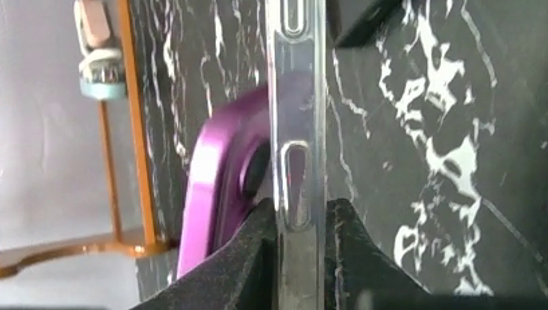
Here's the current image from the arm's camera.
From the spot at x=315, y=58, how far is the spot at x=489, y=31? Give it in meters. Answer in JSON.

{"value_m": 0.112}

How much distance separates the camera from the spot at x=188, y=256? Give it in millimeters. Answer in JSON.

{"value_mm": 136}

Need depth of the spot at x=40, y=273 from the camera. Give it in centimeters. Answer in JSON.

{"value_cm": 73.5}

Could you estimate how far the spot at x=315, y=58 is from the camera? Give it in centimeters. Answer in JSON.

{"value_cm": 10.7}

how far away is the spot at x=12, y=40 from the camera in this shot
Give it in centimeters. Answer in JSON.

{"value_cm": 74.9}

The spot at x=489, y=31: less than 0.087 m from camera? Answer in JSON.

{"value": false}

